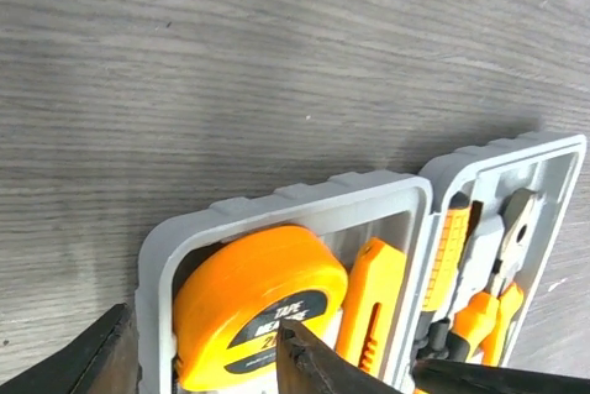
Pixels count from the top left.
Q1. To narrow the gap between the tape measure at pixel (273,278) and the tool kit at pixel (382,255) by nudging only the tool kit, which side of the tool kit do you touch, right or left, in the camera's view?
A1. Right.

Q2. If the tape measure were moved slightly leftward in the frame, would it get farther from the tool kit in the image?
A2. Yes.

